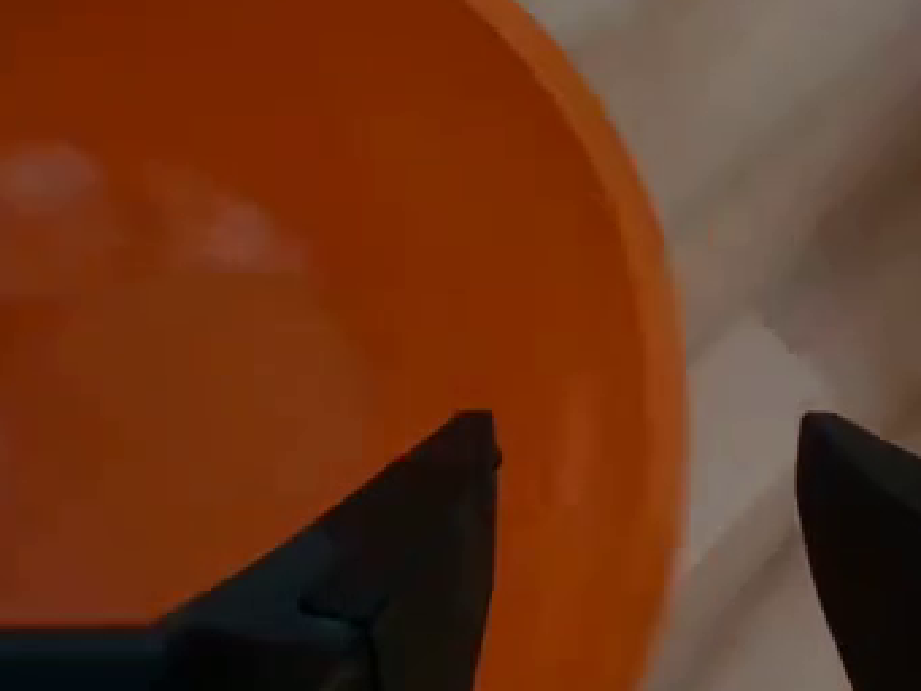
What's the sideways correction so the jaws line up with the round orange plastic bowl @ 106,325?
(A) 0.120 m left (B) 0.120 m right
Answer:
A
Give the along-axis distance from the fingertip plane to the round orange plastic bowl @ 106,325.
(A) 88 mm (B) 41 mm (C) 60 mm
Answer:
A
